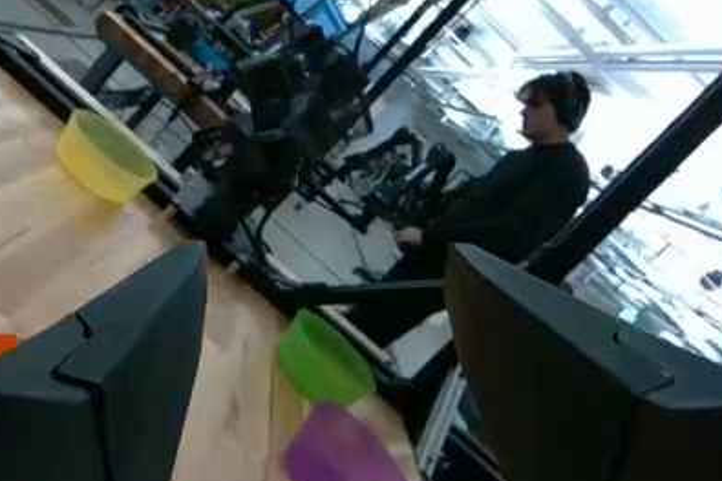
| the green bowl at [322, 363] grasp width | 0.107 metres. |
